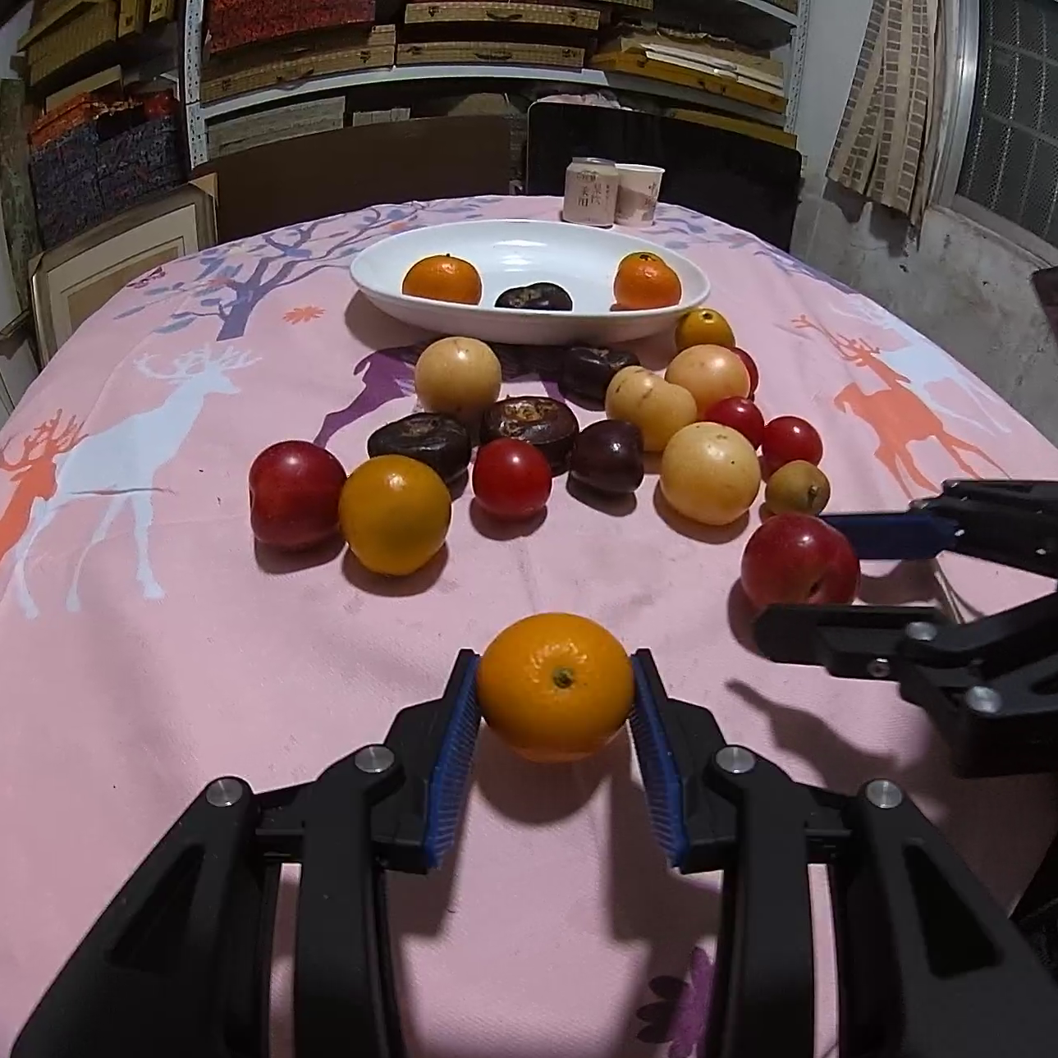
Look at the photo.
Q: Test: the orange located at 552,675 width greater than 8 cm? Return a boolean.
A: False
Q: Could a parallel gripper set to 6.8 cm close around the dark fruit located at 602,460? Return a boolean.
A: True
